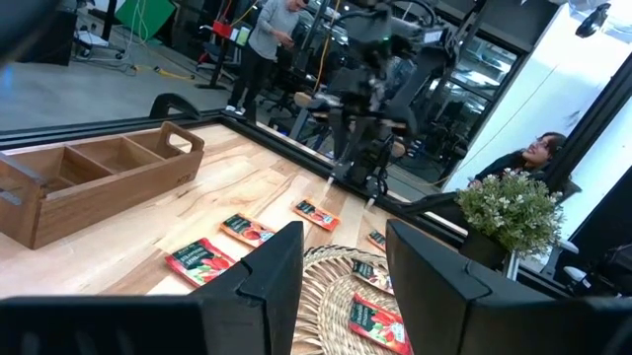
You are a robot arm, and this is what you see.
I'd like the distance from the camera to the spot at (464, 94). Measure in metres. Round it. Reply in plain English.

The camera is 3.3 m from the spot at (464, 94).

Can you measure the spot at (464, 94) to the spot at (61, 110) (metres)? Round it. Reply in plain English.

Straight line: 3.5 m.

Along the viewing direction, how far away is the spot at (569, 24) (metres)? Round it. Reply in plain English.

3.1 m, roughly.

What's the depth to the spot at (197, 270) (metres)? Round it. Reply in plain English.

I'd estimate 0.3 m.

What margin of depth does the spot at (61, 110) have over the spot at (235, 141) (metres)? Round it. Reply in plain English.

Approximately 1.5 m.

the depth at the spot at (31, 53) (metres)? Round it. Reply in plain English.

It's roughly 2.7 m from the lens.

